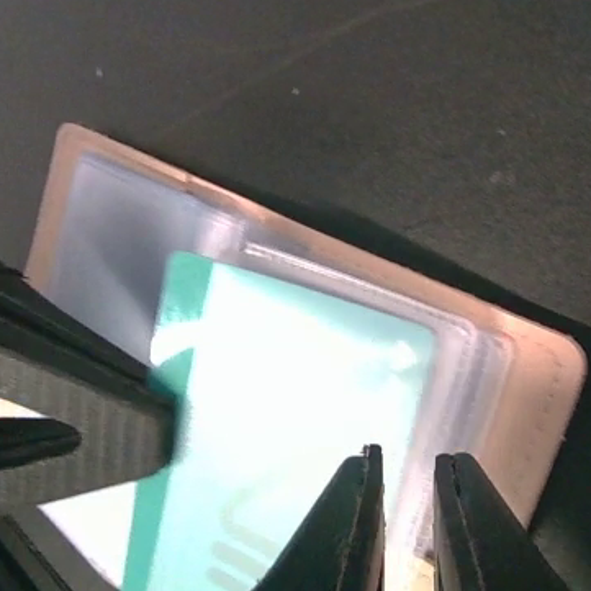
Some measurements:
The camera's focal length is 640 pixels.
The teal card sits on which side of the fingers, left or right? left
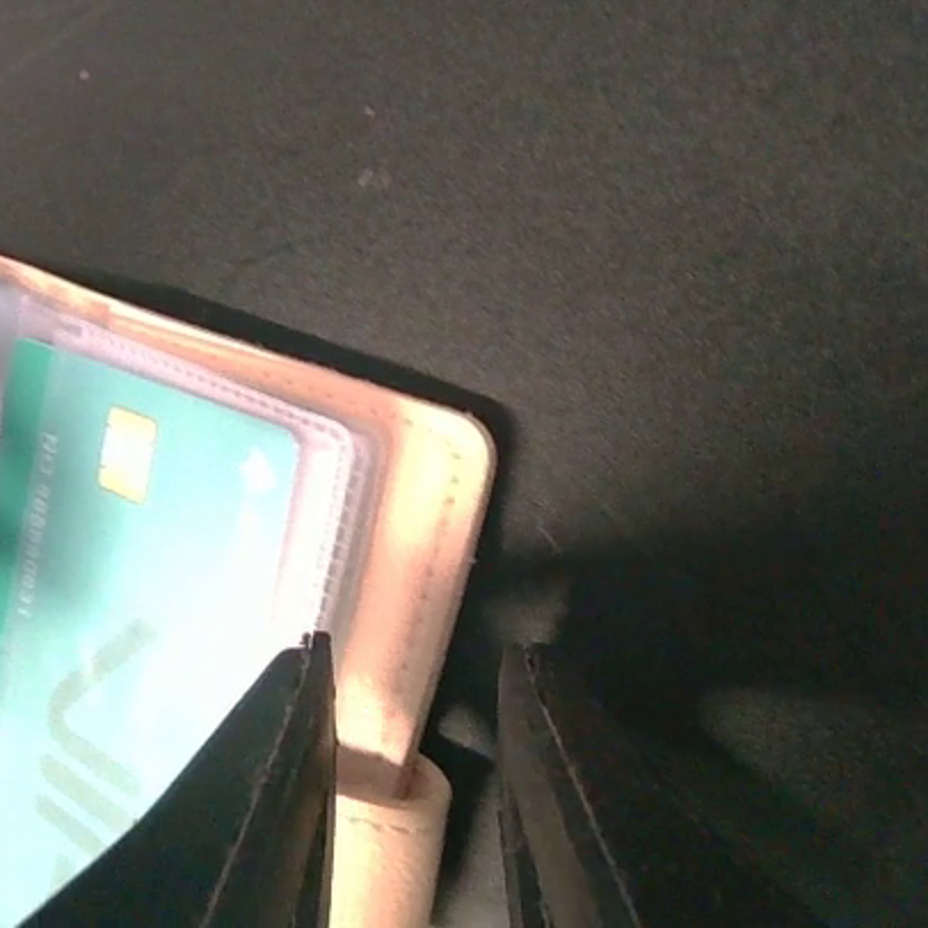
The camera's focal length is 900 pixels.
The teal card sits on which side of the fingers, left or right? left
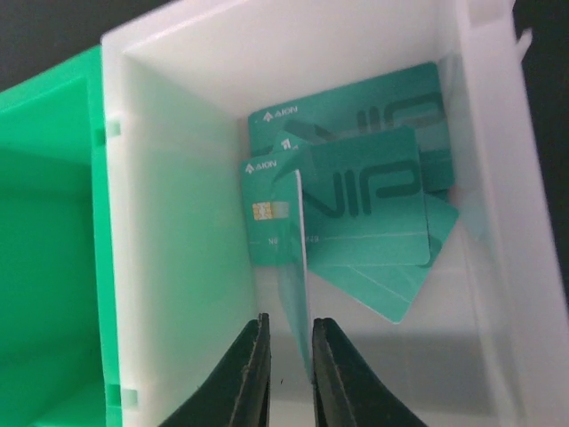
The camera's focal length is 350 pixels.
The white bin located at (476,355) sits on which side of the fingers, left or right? right
